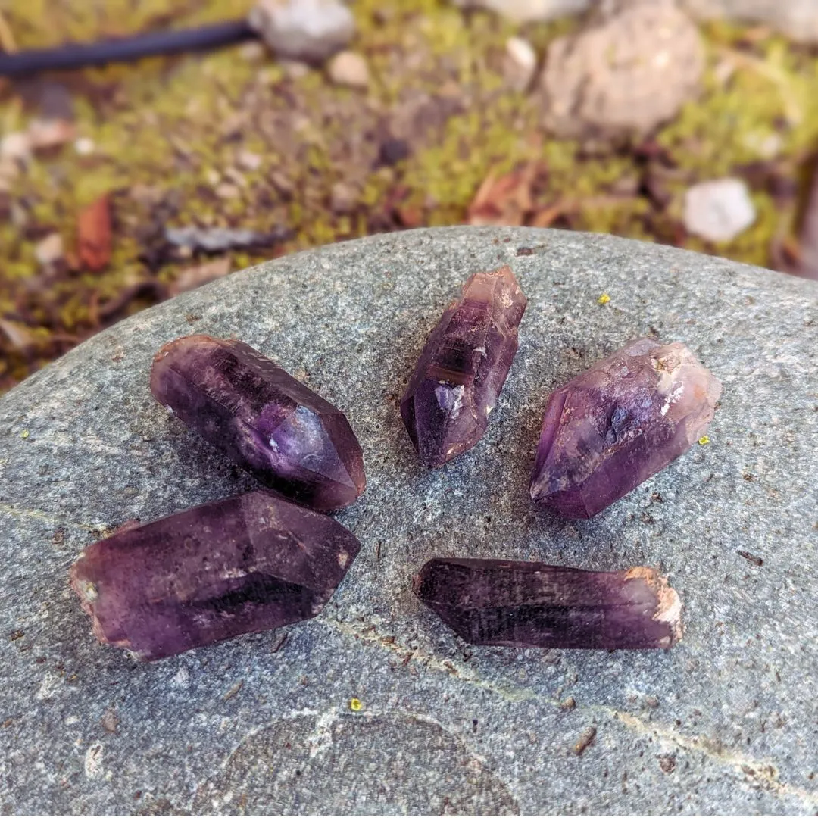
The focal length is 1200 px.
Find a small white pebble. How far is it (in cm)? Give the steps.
Pixel: (718, 210)
Endpoints: (685, 213), (753, 205)
Span in the image = √((753 - 685)² + (213 - 205)²) = 68 px
True span ≈ 1.7 cm
Distance = focal length · true span / span in the image = 1200 · 1.7 / 68 = 30.0 cm
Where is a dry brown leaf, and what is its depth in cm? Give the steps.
Pixel: (95, 235)
Endpoints: (92, 270), (98, 198)
Span in the image = √((98 - 92)² + (270 - 198)²) = 72 px
True span ≈ 1.7 cm
Distance = focal length · true span / span in the image = 1200 · 1.7 / 72 = 28.3 cm
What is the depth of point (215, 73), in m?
0.31
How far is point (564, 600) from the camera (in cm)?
19.9
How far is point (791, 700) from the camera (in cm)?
20.0
